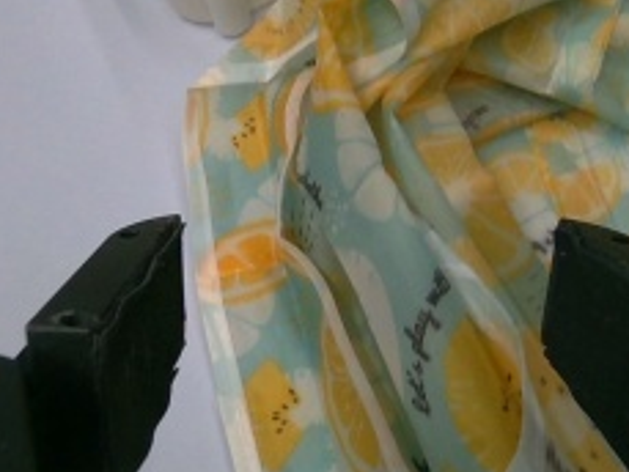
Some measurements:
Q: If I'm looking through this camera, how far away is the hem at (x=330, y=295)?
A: I'd estimate 0.165 m.
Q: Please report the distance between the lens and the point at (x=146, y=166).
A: Estimated at 0.228 m.
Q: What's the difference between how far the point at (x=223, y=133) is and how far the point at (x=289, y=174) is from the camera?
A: 0.030 m farther.
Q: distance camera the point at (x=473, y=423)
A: Somewhere near 0.123 m.
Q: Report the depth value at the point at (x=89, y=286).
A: Depth: 0.075 m.
